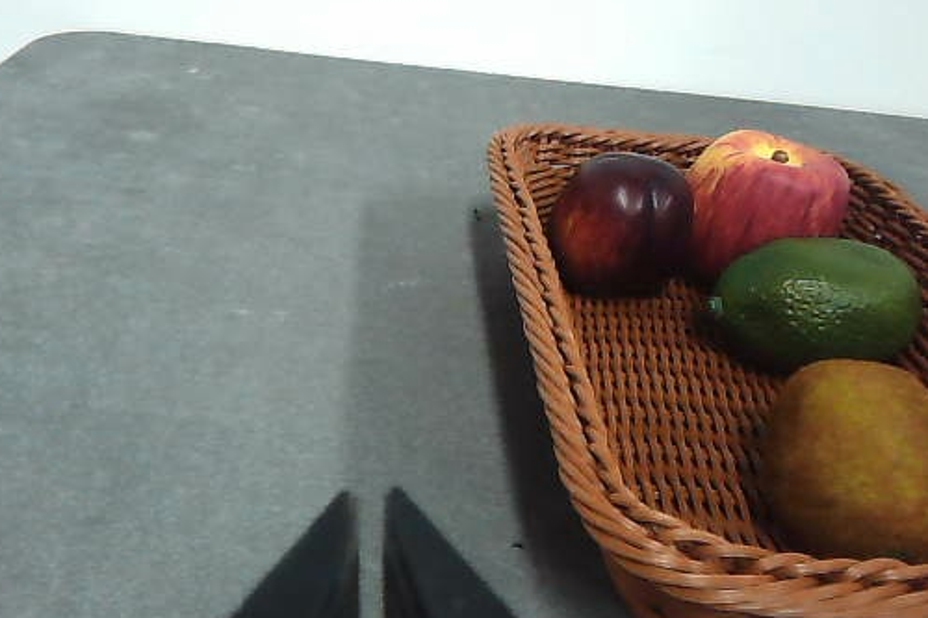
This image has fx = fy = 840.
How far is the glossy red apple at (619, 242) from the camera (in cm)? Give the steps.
Physical size: about 6.3 cm
Endpoints: (619, 153), (619, 294)
Size in the image = 294 - 153 = 141 px
Distance from the camera = focal length * physical size / size in the image = 840 * 6.3 / 141 = 37.5 cm
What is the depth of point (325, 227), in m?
0.444
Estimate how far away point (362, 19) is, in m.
0.684
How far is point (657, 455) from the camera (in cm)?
30.0
